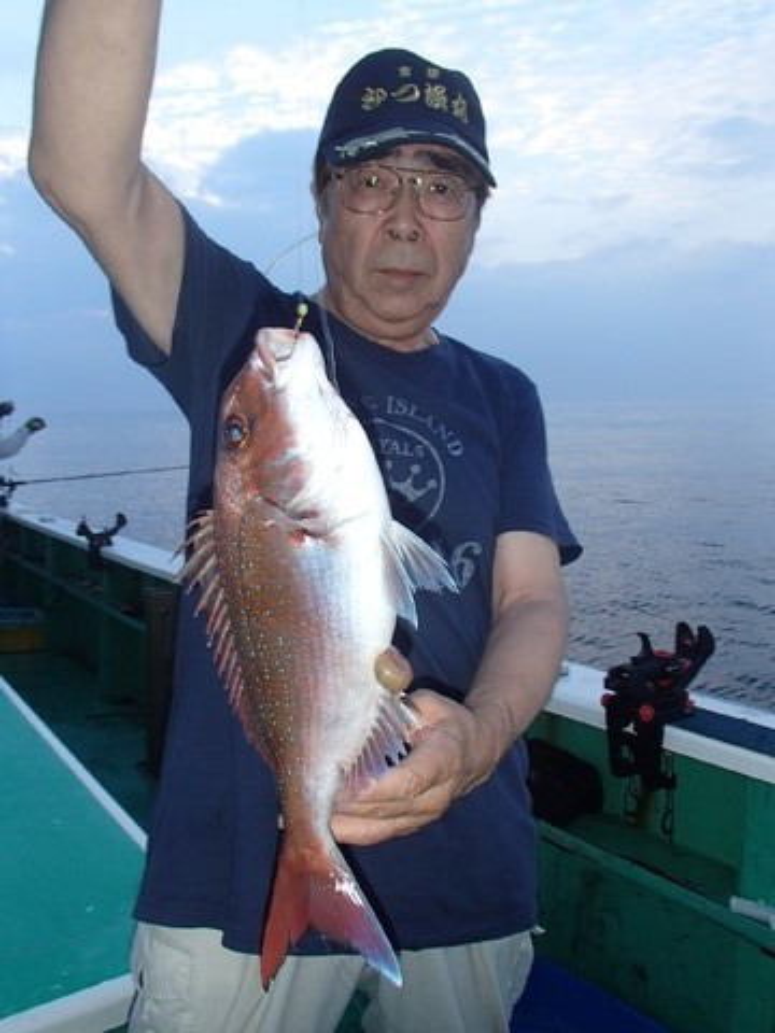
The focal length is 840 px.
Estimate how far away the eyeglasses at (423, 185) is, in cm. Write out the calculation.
Edges: (328, 184), (477, 197)
Physical span ≈ 15.0 cm
Apparent span = sqrt((477 - 328)^2 + (197 - 184)^2) = 150 px
Depth = focal length * physical span / apparent span = 840 * 15.0 / 150 = 84.0 cm
